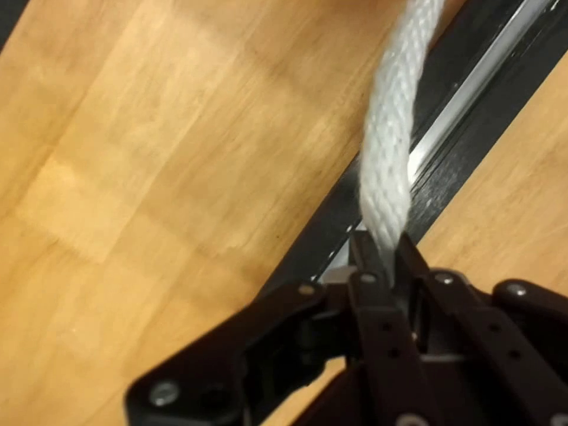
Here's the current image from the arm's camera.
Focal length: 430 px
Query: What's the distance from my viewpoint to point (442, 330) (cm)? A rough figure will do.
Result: roughly 11 cm
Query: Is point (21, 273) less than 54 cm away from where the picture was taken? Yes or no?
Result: yes
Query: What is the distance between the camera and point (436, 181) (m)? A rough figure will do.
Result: roughly 0.28 m
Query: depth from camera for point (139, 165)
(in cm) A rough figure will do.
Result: roughly 35 cm
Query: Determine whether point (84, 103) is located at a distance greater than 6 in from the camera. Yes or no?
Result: yes
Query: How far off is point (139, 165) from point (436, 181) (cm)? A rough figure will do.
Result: roughly 22 cm
